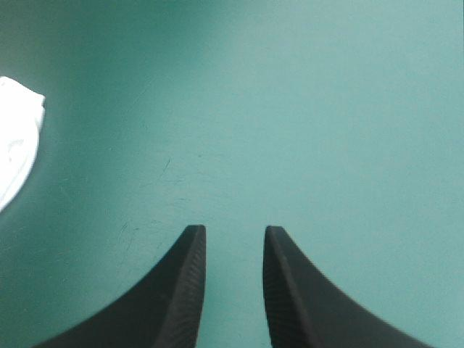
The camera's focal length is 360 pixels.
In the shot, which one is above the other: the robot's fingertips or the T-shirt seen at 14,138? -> the T-shirt seen at 14,138
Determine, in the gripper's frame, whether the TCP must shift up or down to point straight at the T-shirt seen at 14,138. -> down
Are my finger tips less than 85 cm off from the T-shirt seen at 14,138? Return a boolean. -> true
